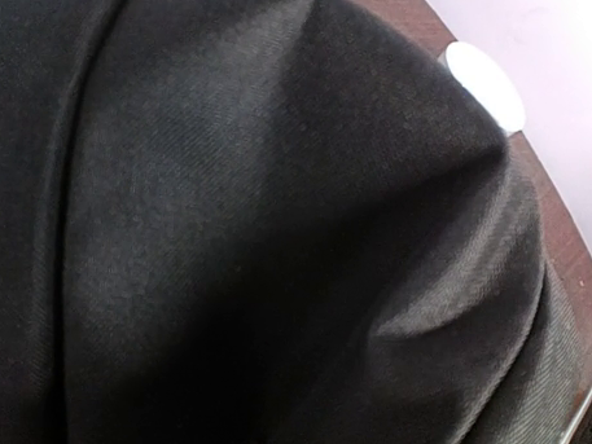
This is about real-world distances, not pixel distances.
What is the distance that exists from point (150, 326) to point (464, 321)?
56mm

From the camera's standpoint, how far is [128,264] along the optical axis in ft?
0.244

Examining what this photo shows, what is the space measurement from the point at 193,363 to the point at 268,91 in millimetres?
54

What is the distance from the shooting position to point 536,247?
0.072 metres

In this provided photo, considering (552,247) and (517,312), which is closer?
(517,312)

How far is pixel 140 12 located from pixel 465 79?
415 millimetres

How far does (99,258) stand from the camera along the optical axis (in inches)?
2.89

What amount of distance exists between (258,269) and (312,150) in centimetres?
2.4

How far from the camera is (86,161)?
7.3cm

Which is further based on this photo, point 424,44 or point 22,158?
point 424,44

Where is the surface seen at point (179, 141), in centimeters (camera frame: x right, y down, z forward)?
(-2.1, -1.4, 7.5)

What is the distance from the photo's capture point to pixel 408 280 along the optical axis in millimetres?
68

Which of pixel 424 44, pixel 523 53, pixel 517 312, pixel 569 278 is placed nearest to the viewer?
pixel 517 312

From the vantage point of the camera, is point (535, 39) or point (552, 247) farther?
point (535, 39)

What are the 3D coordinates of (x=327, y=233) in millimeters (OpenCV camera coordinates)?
(6, 2, 80)

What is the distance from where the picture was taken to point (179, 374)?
80 mm

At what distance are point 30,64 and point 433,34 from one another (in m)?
0.589

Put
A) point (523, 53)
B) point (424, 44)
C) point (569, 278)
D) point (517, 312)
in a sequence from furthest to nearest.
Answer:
point (523, 53)
point (424, 44)
point (569, 278)
point (517, 312)

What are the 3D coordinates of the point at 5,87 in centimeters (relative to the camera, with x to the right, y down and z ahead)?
(-6.0, -2.8, 7.4)

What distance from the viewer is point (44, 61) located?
0.073 metres

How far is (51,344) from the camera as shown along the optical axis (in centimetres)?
7.5

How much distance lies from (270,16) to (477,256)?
57 mm

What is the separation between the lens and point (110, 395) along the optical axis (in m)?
0.075
